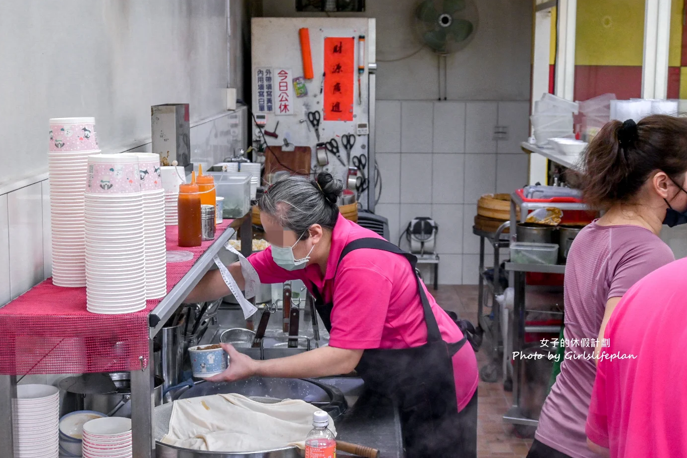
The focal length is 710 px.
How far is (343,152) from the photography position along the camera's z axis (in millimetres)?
5863

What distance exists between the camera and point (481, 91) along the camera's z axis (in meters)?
6.78

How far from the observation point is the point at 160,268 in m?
1.45

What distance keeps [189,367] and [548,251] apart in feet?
6.71

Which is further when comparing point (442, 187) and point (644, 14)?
point (442, 187)

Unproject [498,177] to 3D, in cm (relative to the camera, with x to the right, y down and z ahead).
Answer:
(151, -50, 686)

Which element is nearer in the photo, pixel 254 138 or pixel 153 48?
pixel 153 48

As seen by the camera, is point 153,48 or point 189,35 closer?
point 153,48

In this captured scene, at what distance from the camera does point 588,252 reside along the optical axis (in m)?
1.92

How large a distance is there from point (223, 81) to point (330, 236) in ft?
9.39

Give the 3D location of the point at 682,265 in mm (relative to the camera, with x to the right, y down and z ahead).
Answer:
(553, 59, 1152)

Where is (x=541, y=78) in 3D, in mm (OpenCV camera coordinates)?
(1617, -1232, 5785)

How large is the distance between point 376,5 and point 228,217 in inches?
182

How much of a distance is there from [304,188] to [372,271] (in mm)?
322

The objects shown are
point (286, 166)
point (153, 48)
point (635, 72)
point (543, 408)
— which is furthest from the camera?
point (286, 166)

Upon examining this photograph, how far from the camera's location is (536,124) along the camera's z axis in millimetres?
4829

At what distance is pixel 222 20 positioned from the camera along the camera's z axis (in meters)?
4.72

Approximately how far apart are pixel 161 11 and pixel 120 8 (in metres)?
0.61

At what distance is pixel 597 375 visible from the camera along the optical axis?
1.44 meters

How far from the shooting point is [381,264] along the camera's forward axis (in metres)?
2.02

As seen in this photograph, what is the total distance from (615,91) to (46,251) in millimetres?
4221

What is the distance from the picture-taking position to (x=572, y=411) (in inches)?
74.6

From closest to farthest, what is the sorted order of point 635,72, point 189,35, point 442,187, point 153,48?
point 153,48 → point 189,35 → point 635,72 → point 442,187
